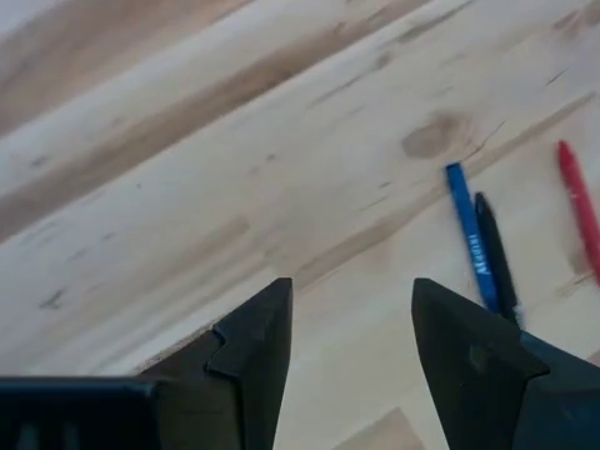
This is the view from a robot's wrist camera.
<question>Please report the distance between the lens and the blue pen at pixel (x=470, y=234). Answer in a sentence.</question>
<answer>The picture puts the blue pen at pixel (x=470, y=234) at a depth of 21.7 centimetres.</answer>
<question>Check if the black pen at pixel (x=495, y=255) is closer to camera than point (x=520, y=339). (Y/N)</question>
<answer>N</answer>
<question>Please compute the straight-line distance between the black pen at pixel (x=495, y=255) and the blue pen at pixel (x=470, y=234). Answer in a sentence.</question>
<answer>The distance of the black pen at pixel (x=495, y=255) from the blue pen at pixel (x=470, y=234) is about 1.8 centimetres.</answer>
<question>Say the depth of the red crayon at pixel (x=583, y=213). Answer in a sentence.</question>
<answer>Looking through the camera, the red crayon at pixel (x=583, y=213) is about 22.2 centimetres away.</answer>
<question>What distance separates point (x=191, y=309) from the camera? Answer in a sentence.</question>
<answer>In camera coordinates, point (x=191, y=309) has a depth of 21.3 centimetres.</answer>
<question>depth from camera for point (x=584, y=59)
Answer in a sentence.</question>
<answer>Point (x=584, y=59) is at a depth of 22.3 centimetres.</answer>
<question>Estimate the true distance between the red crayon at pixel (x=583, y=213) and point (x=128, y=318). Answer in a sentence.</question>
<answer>Between the red crayon at pixel (x=583, y=213) and point (x=128, y=318), the distance is 25.6 centimetres.</answer>
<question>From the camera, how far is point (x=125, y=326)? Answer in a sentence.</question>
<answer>Seen from the camera, point (x=125, y=326) lies at a depth of 21.2 centimetres.</answer>
